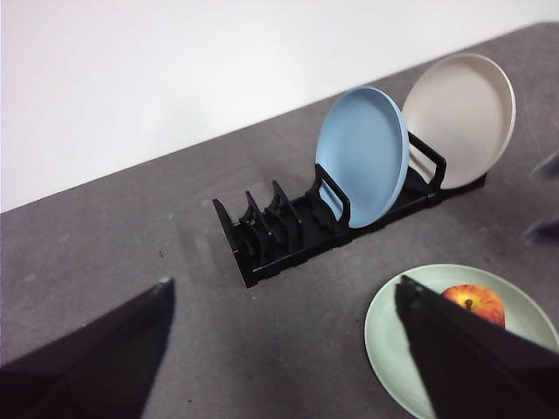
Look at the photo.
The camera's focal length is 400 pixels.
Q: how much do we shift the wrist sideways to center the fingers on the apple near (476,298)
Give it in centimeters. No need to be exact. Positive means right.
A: +20
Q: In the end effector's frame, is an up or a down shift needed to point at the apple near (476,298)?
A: down
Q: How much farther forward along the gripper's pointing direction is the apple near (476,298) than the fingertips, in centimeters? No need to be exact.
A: 25
